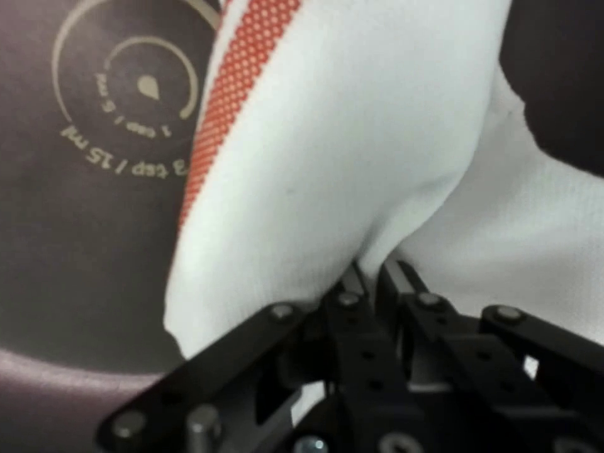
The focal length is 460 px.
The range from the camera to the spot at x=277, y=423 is 0.115 meters.
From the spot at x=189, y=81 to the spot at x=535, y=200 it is 0.117 meters.
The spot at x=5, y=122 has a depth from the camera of 0.139 meters.
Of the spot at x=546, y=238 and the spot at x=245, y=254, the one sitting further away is the spot at x=546, y=238.
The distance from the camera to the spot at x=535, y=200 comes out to 0.154 meters.
